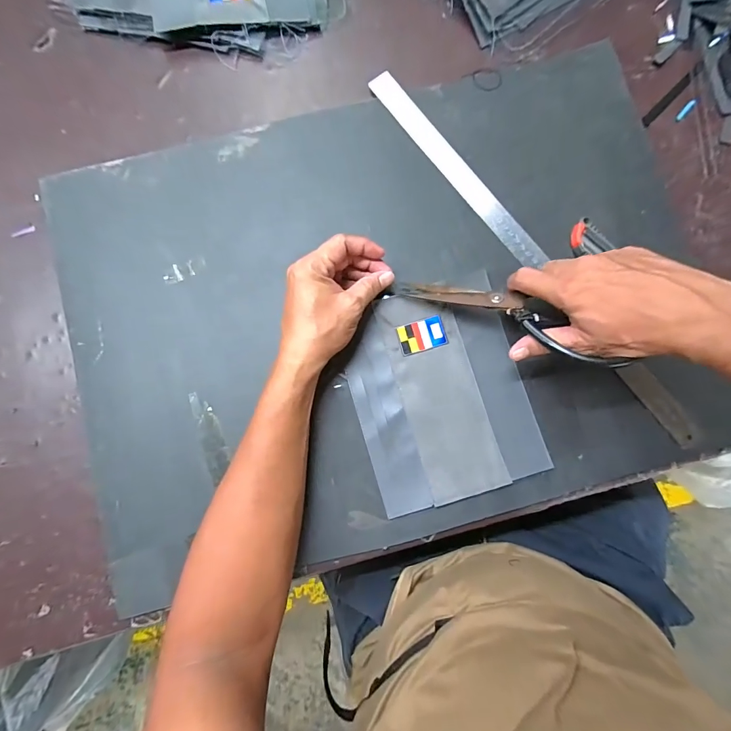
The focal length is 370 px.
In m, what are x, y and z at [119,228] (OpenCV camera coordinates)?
(-0.273, -0.152, 0.409)

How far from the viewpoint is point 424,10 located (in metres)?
0.449

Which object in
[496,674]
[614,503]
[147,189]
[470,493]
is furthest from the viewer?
[614,503]

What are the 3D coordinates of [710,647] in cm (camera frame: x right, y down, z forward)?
(99.3, 81.4, 106.3)

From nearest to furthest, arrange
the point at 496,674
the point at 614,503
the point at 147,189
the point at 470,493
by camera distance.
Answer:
the point at 496,674
the point at 470,493
the point at 147,189
the point at 614,503

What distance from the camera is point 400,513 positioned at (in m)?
0.371

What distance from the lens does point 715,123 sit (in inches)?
17.04

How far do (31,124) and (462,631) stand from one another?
681mm

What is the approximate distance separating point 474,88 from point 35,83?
505 mm

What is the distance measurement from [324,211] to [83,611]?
48.6 cm

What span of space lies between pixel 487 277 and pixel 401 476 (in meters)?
0.229

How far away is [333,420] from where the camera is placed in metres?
0.387

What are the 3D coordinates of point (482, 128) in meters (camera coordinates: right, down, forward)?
(0.138, -0.279, 0.434)

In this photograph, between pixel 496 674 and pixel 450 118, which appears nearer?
pixel 496 674

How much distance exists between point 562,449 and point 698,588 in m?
1.185

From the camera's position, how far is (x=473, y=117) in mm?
434

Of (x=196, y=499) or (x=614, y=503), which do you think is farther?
(x=614, y=503)

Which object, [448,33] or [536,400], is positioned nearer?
[536,400]

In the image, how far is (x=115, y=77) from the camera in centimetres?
42.7

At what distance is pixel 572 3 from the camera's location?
45.2 cm

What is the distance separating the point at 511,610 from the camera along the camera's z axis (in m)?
0.322

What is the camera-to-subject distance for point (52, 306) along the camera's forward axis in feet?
1.320

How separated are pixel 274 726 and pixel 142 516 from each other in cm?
110.5
